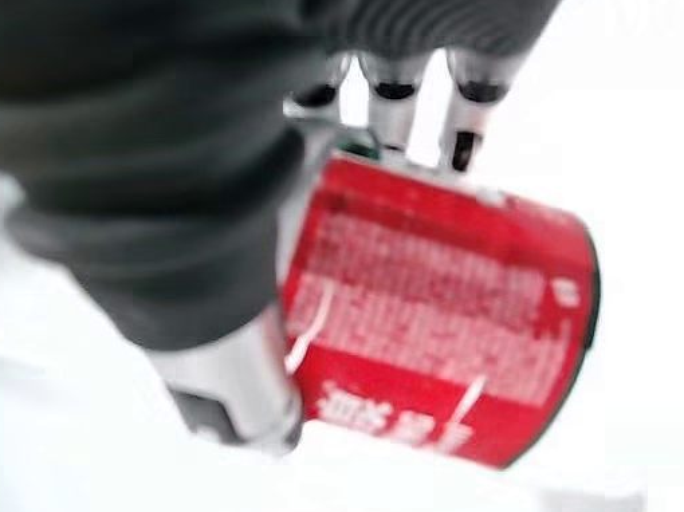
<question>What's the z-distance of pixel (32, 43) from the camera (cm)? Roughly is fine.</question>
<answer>4 cm</answer>
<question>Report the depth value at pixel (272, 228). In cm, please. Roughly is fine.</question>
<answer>6 cm</answer>
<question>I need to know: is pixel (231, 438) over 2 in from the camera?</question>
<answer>yep</answer>
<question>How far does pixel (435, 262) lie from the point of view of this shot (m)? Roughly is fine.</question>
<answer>0.10 m</answer>
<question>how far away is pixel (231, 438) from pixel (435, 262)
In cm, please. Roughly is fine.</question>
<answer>6 cm</answer>
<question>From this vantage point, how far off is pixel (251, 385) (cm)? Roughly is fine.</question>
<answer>8 cm</answer>
